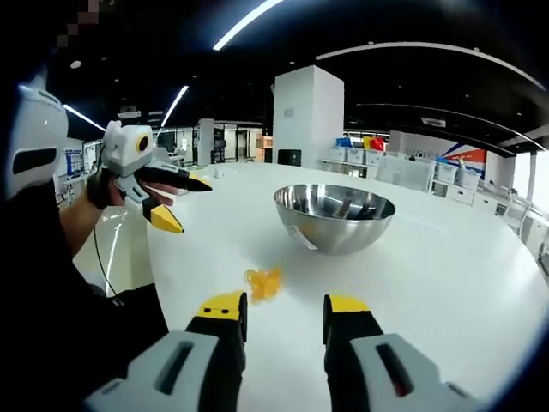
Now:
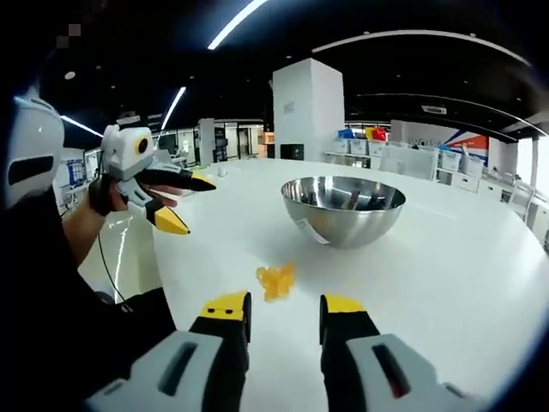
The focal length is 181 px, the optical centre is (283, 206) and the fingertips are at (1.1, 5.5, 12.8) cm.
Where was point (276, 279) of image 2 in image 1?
[263, 282]
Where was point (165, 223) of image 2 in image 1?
[160, 221]
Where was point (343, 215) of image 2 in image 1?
[332, 223]
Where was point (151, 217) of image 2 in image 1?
[147, 214]
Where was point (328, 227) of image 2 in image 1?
[317, 234]
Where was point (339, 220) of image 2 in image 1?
[328, 227]
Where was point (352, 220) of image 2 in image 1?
[341, 228]
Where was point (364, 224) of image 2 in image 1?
[353, 233]
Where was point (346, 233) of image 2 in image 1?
[335, 241]
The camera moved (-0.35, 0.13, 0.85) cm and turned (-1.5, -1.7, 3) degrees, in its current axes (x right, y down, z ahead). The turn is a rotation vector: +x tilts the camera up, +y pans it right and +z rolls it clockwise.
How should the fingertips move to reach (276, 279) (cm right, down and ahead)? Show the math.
Match in image 1: (263, 282)
Lens distortion: small
With the camera's turn undone = (263, 282) rotated by (1.5, 1.7, -3) degrees = (272, 277)
Disparity in x = 272 - 276 = -4 px, too small to triangulate
Depth ≈ 21.6 cm
Right of the camera ≈ -0.8 cm
Down from the camera ≈ 9.3 cm
Offset = (right, down, depth) - fingertips = (-0.8, 9.3, 21.6) - (1.1, 5.5, 12.8) = (-1.9, 3.8, 8.8) cm
Between the fingers? no
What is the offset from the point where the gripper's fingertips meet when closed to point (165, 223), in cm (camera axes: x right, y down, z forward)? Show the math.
Match in image 1: (160, 221)
Lens distortion: too large to triangulate
Depth ≈ 18.7 cm
Right of the camera ≈ -14.5 cm
Down from the camera ≈ 2.1 cm
Offset = (right, down, depth) - fingertips = (-14.5, 2.1, 18.7) - (1.1, 5.5, 12.8) = (-15.6, -3.4, 5.9) cm
Between the fingers? no
